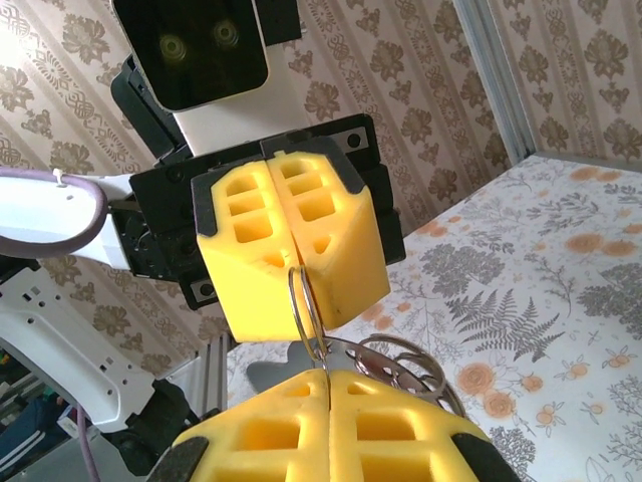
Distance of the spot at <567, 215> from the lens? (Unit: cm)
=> It's 56.5 cm away.
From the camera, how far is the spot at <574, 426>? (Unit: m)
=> 0.337 m or so.
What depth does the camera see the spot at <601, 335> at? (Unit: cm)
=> I'd estimate 39.0 cm.
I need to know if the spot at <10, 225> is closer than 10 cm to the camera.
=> no
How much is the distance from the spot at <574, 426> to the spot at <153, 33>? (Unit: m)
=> That's roughly 0.413 m.
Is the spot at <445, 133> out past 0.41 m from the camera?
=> yes
